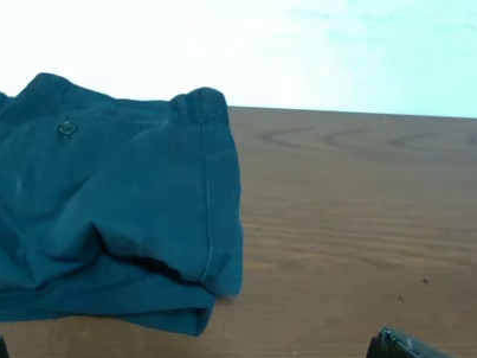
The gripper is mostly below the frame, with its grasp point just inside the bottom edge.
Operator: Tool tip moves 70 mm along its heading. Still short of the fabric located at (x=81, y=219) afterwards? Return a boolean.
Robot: True
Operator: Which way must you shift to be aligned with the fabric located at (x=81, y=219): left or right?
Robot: With respect to the fingers, the fabric located at (x=81, y=219) is located on the left.
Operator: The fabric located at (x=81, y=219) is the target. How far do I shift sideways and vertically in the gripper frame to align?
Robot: To line the gripper up with the fabric located at (x=81, y=219) in its own frame, it should move 69 mm to the left and 39 mm down.
